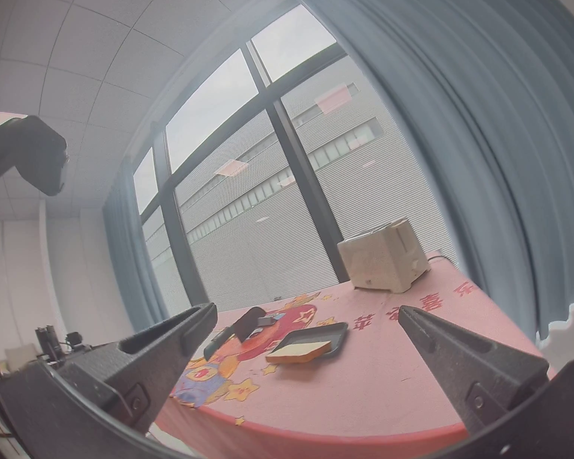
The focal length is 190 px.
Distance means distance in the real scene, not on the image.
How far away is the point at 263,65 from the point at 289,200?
1083mm

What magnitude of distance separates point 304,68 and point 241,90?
58.0 cm

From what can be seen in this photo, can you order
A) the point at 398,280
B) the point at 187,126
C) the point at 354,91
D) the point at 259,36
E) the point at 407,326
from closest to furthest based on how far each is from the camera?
the point at 407,326 → the point at 398,280 → the point at 354,91 → the point at 259,36 → the point at 187,126

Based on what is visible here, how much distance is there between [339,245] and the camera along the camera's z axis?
576 mm

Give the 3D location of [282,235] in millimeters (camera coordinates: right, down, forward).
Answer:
(-33, 41, 1285)

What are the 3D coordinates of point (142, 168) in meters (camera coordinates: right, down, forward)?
(-2.014, -0.783, 2.268)

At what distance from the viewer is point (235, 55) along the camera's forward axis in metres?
1.326

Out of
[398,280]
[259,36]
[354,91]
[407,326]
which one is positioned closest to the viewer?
[407,326]

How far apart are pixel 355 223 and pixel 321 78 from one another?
0.945 meters

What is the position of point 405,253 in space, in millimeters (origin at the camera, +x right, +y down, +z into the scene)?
(274, 60, 403)

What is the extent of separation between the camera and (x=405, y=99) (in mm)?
590

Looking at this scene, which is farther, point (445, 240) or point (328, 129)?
point (328, 129)

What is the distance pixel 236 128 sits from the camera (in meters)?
1.406

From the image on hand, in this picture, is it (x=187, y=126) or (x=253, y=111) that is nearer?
(x=253, y=111)

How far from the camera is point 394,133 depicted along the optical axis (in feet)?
2.634

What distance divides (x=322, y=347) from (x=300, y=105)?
1.278 m

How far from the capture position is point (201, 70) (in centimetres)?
152.0

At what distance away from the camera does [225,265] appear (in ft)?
5.300

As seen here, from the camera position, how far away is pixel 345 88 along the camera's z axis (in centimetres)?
94.0

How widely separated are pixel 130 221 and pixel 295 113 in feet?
7.560

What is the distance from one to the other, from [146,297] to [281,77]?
2558mm

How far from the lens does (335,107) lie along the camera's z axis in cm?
99.0
